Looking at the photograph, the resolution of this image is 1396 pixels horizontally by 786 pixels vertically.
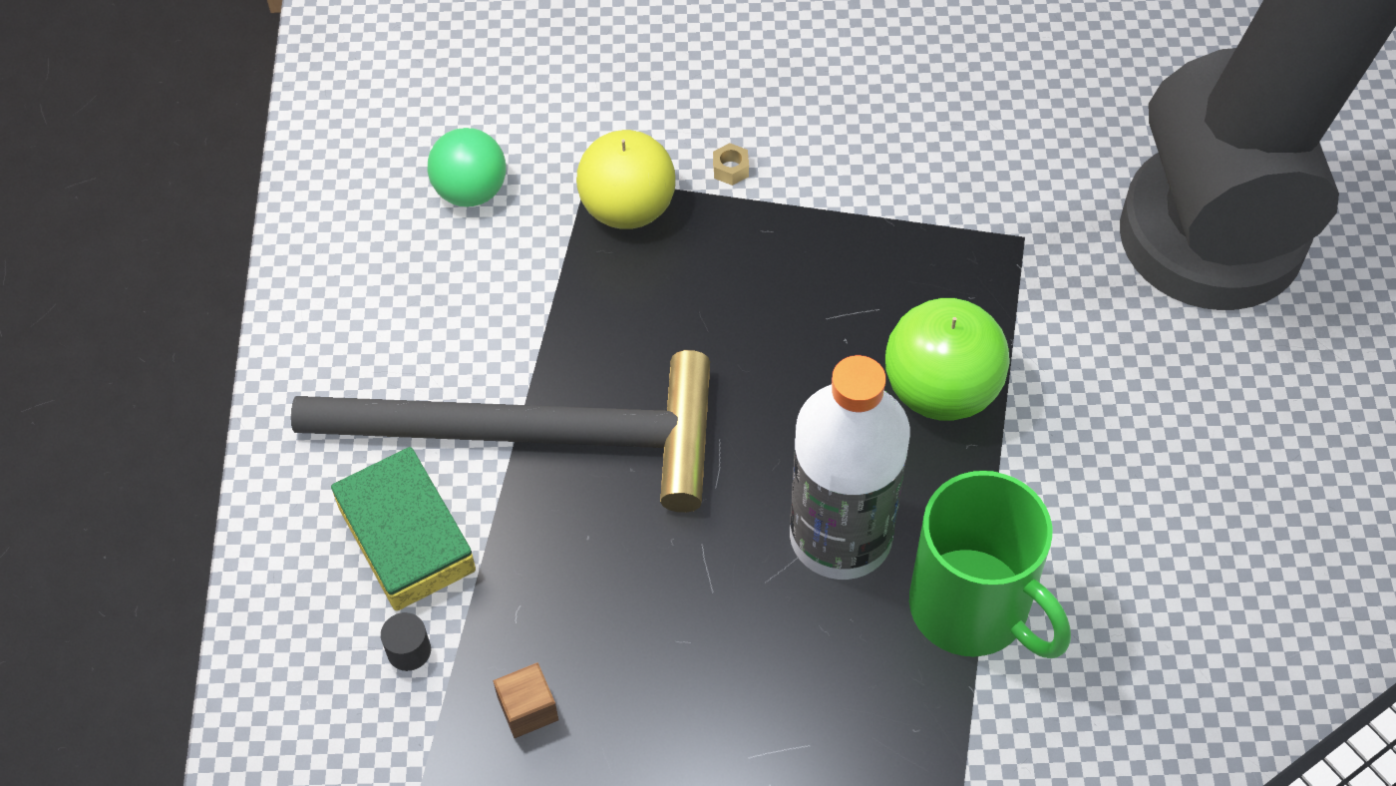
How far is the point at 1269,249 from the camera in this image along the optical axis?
4.122 feet

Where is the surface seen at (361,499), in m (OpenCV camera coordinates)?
(-0.216, 0.068, 1.192)

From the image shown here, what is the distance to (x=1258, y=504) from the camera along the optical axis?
1.216m

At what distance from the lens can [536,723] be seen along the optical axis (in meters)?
1.129

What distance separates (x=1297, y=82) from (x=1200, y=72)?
4.15 inches

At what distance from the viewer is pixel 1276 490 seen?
48.09 inches

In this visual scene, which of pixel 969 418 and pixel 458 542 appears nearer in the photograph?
pixel 458 542

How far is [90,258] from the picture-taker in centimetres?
230.6

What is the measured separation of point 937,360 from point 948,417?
0.046 metres

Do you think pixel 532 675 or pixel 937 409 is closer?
pixel 532 675

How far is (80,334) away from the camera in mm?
2245

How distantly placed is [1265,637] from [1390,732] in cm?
9.3

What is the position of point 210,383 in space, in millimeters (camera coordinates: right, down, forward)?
(-579, -11, 2206)

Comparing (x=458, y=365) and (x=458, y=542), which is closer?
(x=458, y=542)

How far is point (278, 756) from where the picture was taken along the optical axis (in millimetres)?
1131

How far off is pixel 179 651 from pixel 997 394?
113.9cm

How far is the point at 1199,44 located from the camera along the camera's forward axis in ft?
4.695
